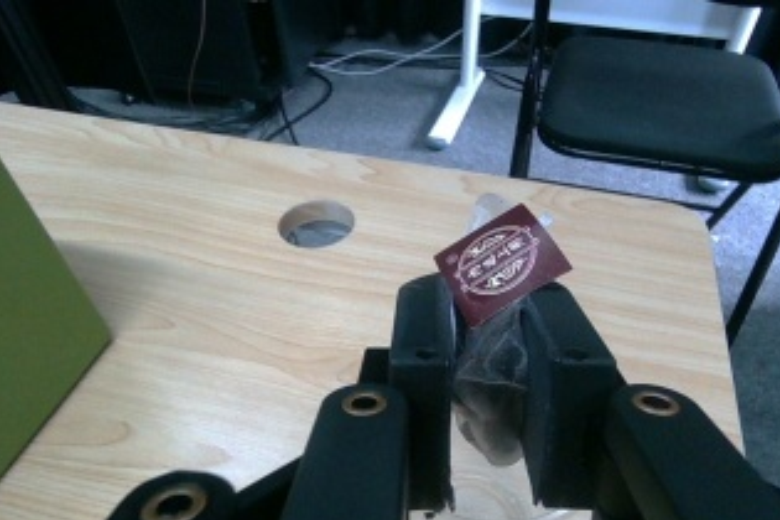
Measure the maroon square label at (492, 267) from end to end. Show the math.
Real size ≈ 2.0 cm
Endpoints: (453, 292), (548, 234)
Apparent size = √((548 - 453)² + (292 - 234)²) = 111 px
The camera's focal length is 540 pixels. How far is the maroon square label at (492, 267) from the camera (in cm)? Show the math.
Distance from the camera = focal length · real size / apparent size = 540 · 2.0 / 111 = 9.7 cm
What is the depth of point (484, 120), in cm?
163.1
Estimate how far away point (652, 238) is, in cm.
34.4
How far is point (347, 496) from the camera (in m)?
0.055
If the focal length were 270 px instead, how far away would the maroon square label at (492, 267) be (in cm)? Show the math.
Distance from the camera = focal length · real size / apparent size = 270 · 2.0 / 111 = 4.9 cm
